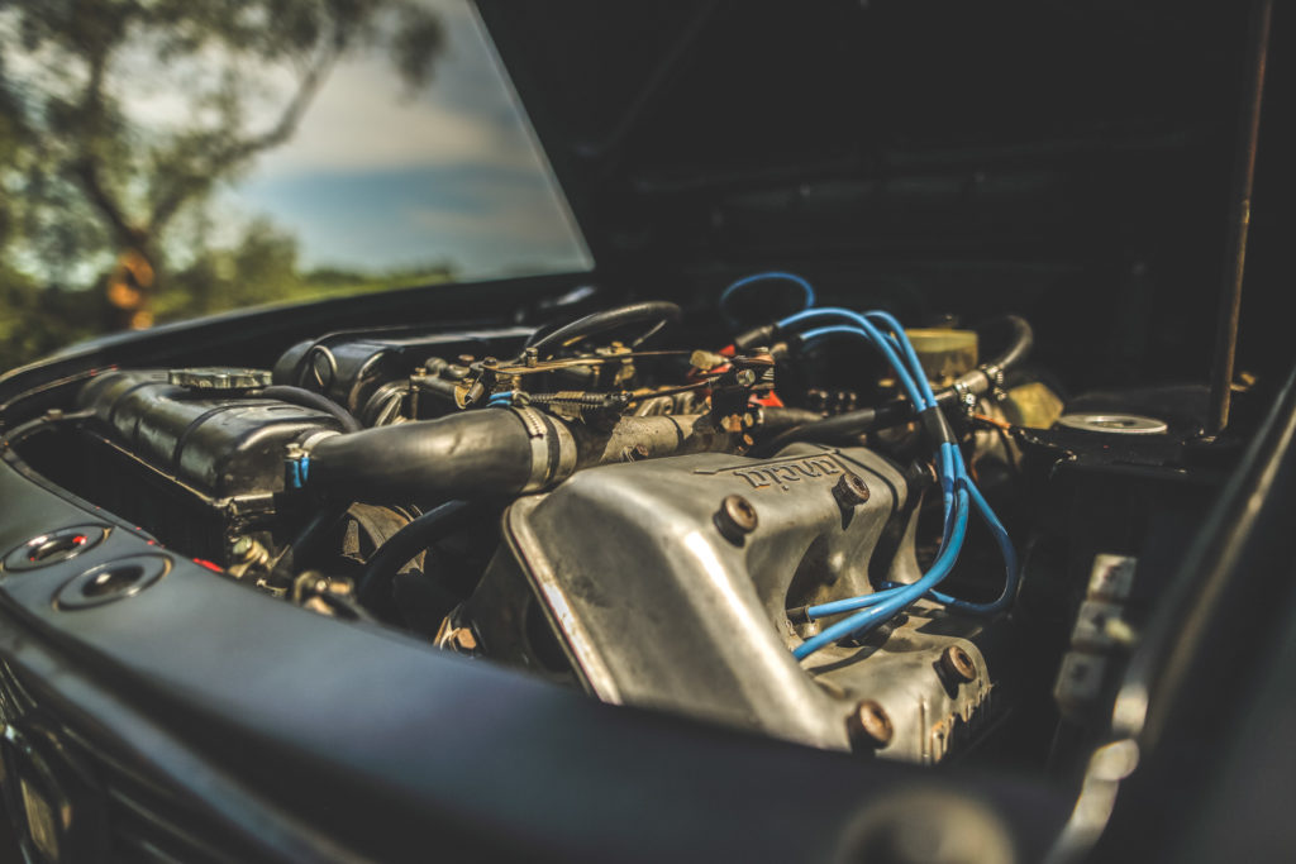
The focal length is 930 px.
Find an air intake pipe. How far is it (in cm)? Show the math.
Location: (486, 454)
Edges: (287, 471), (735, 435)
Apparent size = sqrt((735 - 287)**2 + (471 - 435)**2) = 449 px
Real size ~ 31.0 cm
Distance = focal length * real size / apparent size = 930 * 31.0 / 449 = 64.2 cm
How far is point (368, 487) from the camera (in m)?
0.627
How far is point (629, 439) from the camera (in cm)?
74.7
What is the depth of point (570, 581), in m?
0.605
